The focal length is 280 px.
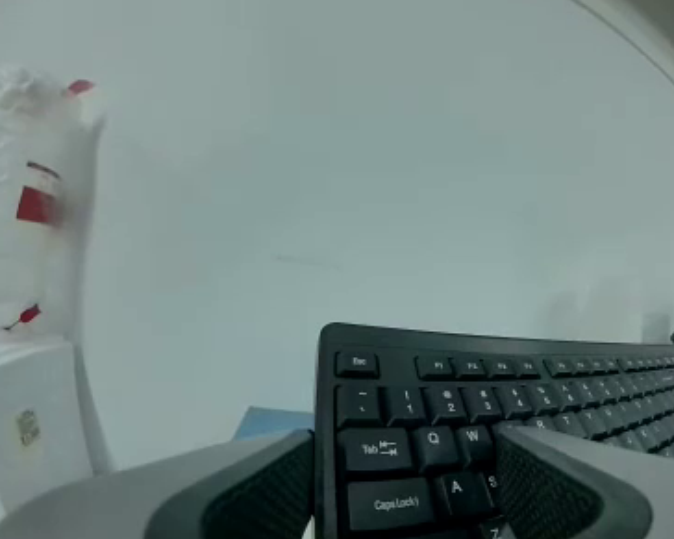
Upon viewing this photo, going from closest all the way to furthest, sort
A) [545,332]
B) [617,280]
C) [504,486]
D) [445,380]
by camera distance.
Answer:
[504,486], [445,380], [617,280], [545,332]

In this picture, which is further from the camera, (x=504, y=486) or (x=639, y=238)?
(x=639, y=238)

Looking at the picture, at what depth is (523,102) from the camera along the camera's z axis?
1.831ft

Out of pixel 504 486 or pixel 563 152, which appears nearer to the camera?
pixel 504 486

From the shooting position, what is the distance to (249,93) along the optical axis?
0.566 metres

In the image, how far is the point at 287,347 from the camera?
547 mm

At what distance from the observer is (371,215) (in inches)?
21.82

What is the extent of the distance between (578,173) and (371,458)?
846 mm

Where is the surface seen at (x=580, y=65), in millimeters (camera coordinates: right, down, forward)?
(707, -683, 561)

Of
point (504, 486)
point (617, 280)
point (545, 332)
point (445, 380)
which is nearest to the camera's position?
point (504, 486)

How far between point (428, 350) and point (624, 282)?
63.9cm

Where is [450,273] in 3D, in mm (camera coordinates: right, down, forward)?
(235, 6, 548)

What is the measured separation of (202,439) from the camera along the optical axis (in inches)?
21.29

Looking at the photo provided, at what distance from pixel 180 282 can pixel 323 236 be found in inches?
11.84

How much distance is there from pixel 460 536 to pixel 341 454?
0.059 metres

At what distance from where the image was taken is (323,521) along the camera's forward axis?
0.083 meters

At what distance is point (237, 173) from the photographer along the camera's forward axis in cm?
56.1

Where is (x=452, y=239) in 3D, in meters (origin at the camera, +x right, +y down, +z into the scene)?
(0.239, -0.066, 0.551)

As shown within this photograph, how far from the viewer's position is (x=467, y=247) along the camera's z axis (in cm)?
55.0

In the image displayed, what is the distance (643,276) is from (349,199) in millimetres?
936

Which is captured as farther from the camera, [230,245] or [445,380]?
[230,245]

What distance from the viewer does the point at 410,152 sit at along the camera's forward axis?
55.7 cm
